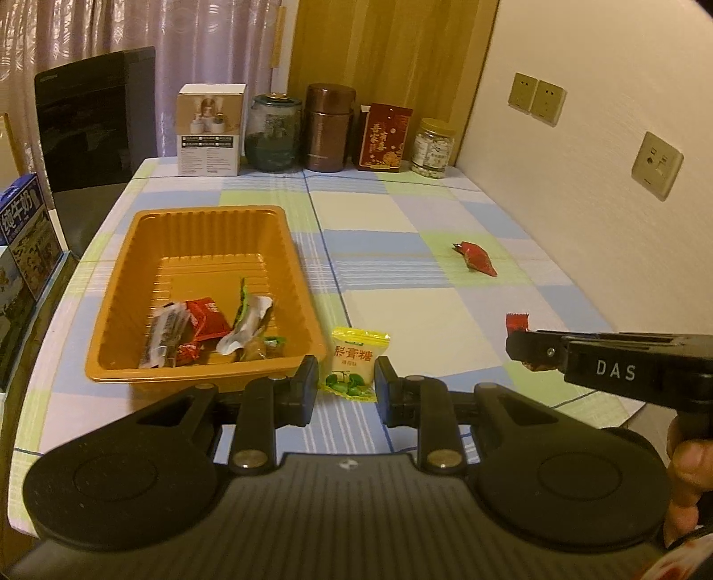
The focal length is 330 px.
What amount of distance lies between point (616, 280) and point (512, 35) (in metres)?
0.637

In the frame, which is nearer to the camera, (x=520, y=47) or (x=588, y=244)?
(x=588, y=244)

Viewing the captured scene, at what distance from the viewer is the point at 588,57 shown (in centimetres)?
41.2

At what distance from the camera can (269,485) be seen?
52 mm

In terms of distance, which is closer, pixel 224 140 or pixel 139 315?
pixel 139 315

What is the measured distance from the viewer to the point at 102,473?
4.5 cm

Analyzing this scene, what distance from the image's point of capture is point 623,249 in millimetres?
436

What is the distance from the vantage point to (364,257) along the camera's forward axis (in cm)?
50.7

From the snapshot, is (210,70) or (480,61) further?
(210,70)

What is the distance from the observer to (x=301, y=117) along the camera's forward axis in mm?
663

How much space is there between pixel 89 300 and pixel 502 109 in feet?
3.060

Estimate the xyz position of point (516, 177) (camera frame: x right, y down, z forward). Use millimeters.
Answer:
(404, -248, 695)

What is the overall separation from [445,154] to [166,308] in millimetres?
723

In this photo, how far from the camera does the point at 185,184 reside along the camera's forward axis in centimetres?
60.1

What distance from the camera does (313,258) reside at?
48.8 centimetres

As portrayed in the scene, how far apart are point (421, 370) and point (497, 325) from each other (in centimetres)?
15.2

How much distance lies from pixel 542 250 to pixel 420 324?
1.332ft

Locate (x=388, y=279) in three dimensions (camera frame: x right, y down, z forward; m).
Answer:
(0.060, -0.004, 0.473)

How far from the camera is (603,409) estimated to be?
0.325 metres

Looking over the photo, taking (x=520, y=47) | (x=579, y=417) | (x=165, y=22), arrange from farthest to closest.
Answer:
(x=165, y=22) → (x=520, y=47) → (x=579, y=417)

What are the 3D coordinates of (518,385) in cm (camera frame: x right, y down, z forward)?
(20.7, 12.6, 35.1)

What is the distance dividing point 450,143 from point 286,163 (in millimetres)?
411

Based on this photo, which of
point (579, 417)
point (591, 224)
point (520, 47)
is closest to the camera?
point (579, 417)
